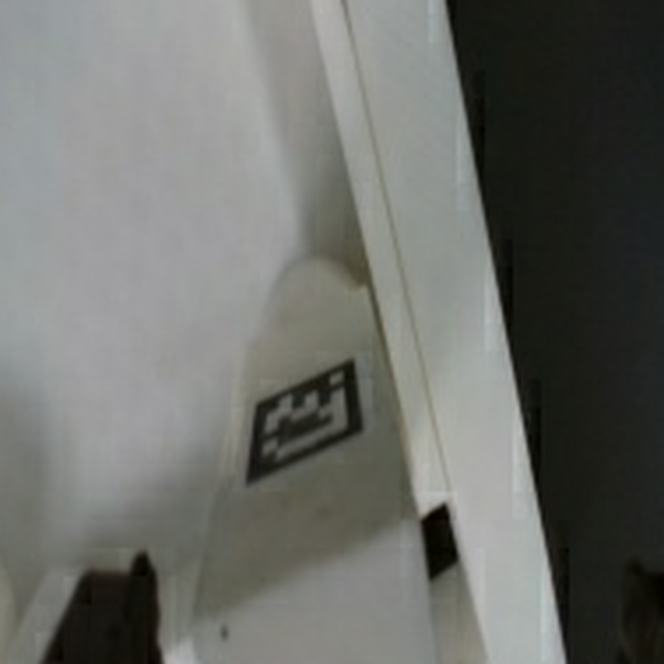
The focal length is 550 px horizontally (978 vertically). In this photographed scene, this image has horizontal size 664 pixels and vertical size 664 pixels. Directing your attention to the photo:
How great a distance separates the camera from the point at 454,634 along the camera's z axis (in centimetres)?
16.5

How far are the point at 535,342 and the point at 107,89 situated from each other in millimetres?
129

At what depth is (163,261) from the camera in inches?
6.18

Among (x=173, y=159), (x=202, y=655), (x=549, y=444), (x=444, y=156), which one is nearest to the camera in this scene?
(x=202, y=655)

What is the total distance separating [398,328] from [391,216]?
0.052 feet

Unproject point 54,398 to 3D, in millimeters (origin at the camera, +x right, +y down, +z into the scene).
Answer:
(-79, 11, 162)

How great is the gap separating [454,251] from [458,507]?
0.127 feet

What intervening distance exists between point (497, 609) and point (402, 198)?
0.07 meters

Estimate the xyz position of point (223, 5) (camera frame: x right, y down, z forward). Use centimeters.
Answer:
(-2.9, -4.8, 14.6)

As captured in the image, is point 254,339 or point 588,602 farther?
point 588,602

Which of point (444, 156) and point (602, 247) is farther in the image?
point (602, 247)

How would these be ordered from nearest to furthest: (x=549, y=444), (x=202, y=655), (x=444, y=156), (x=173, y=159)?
(x=202, y=655) → (x=444, y=156) → (x=173, y=159) → (x=549, y=444)

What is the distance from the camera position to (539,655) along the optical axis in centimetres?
15.4

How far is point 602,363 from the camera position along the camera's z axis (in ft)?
0.56

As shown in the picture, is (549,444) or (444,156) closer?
(444,156)

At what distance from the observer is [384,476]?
0.08 m

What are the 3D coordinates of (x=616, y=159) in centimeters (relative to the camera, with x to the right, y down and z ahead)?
(8.3, -2.8, 16.0)

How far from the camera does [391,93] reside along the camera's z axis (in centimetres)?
12.5

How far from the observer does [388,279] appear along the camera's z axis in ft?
0.44

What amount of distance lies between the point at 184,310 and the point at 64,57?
0.156 feet

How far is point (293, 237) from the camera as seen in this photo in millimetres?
158

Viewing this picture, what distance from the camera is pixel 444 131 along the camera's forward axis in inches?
5.01

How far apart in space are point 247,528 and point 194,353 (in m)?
0.08
